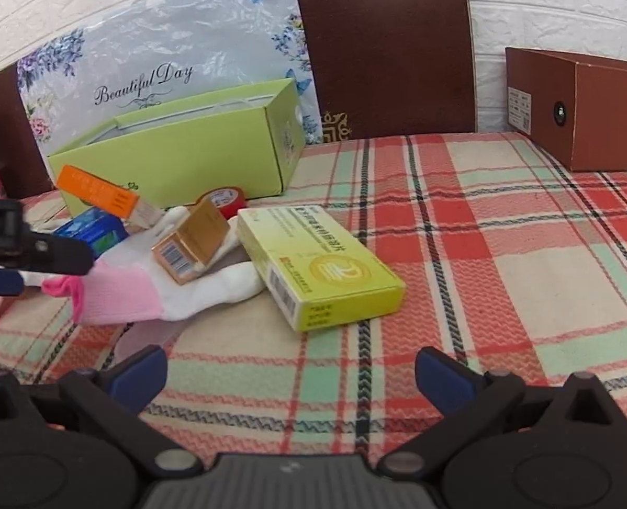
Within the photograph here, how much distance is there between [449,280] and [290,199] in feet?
0.590

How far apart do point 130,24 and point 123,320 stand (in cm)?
44.8

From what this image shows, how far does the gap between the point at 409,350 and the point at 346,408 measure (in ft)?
0.156

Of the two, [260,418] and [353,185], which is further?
[353,185]

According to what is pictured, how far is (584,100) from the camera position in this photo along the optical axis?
27.9 centimetres

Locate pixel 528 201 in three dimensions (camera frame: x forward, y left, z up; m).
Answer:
(0.295, -0.184, 0.045)

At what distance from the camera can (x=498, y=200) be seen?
1.001 ft

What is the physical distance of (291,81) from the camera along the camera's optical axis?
43.3cm

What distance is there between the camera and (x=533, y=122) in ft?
1.270

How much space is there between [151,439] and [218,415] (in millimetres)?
125

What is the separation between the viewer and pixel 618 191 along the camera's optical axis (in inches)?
11.31

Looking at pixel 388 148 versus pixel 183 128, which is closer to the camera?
pixel 183 128

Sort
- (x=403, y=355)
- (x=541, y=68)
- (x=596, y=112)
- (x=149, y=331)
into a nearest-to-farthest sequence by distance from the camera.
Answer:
(x=403, y=355) < (x=149, y=331) < (x=596, y=112) < (x=541, y=68)

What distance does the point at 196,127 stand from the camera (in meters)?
0.334

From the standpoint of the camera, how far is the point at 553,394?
78 mm

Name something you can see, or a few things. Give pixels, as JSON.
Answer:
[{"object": "red tape roll", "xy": [226, 200]}, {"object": "brown box", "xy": [613, 119]}]

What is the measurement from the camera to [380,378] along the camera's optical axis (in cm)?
18.4

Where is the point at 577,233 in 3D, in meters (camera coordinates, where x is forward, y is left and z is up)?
(0.251, -0.205, 0.016)
